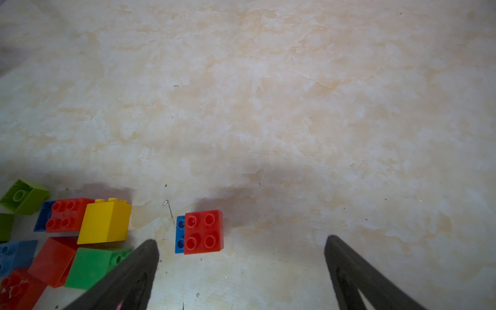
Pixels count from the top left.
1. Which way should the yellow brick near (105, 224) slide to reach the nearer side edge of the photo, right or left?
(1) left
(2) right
1
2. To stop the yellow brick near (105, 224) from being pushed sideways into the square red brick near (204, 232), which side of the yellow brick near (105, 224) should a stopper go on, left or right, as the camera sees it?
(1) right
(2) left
1
